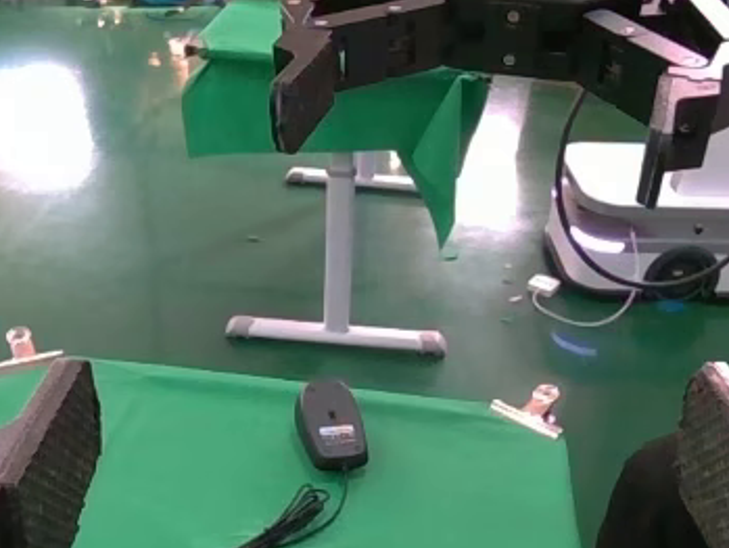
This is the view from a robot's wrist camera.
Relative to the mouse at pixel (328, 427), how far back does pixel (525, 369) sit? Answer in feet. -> 4.1
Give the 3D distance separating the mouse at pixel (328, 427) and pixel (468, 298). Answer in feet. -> 5.1
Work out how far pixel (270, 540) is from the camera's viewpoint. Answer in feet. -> 2.4
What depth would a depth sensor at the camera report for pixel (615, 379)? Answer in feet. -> 6.9
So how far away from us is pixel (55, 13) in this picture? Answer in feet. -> 14.8
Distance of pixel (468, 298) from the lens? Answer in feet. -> 7.8
